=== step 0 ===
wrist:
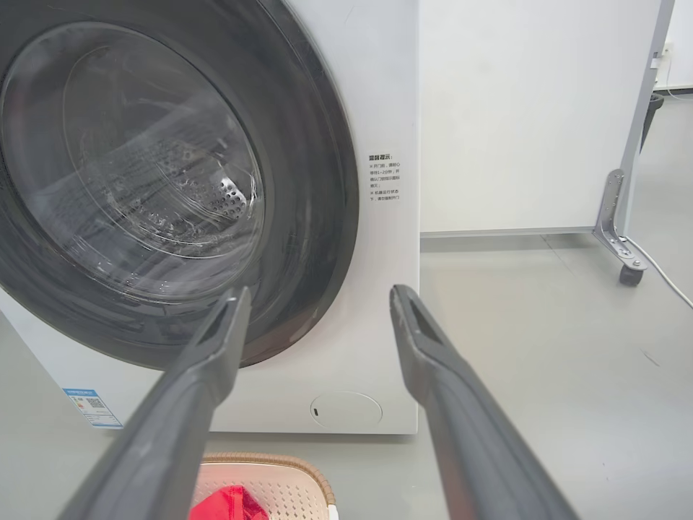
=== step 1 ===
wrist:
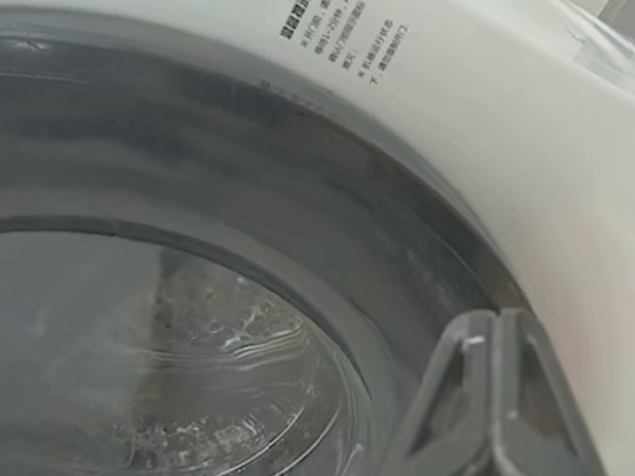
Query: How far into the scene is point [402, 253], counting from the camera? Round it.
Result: 37 cm
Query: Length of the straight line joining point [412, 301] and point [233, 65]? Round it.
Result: 13 cm
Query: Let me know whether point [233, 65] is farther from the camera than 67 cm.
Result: no
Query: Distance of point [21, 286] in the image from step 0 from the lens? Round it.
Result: 43 cm
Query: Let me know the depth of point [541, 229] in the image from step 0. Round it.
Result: 104 cm
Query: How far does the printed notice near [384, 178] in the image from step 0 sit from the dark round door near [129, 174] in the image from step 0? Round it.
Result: 31 cm
